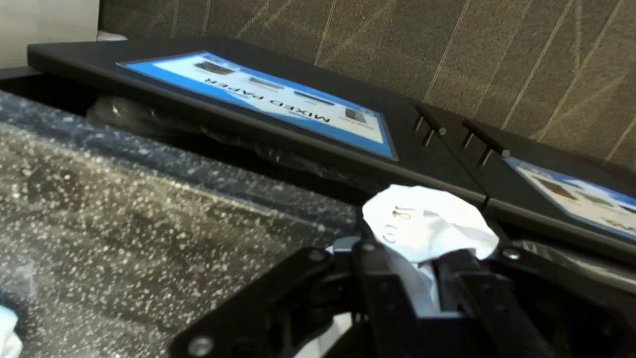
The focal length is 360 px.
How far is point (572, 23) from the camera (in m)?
0.87
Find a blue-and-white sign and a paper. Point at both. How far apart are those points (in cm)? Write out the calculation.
Blue-and-white sign: pixel (201, 72), depth ≈ 42.7 cm
Paper: pixel (423, 222), depth ≈ 13.9 cm
Gap in the image plane ≈ 22.7 cm
Depth gap = 42.7 - 13.9 = 28.8 cm
Straight-line distance = √(gap in the image plane² + depth gap²) = √(22.7² + 28.8²) = 36.7 cm
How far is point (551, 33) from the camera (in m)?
0.88
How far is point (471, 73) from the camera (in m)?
0.94
